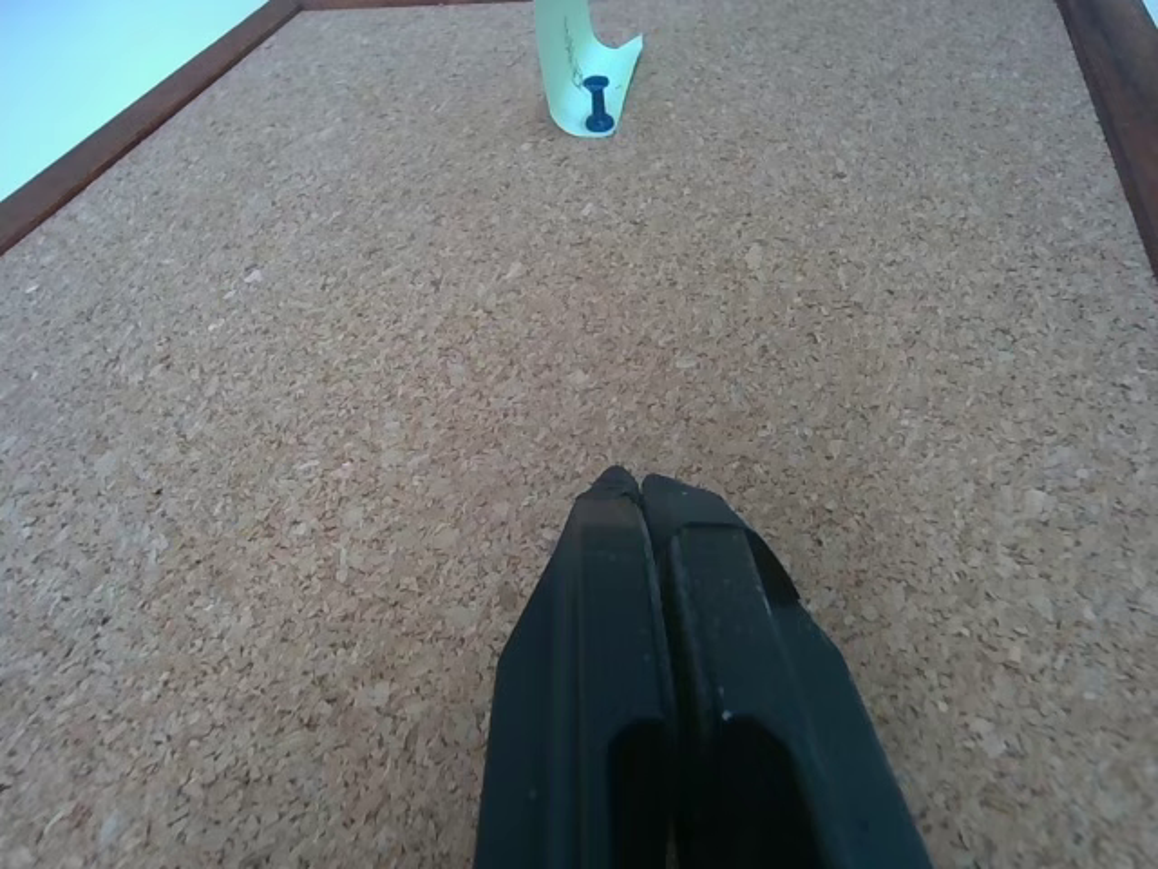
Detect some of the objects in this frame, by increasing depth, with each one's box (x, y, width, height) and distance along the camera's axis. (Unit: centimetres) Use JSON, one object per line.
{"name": "cork board", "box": [0, 0, 1158, 867], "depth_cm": 13.2}
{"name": "dark blue push pin", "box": [583, 76, 32, 56], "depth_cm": 18.2}
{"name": "pale green paper strip", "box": [534, 0, 108, 138], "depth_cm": 18.8}

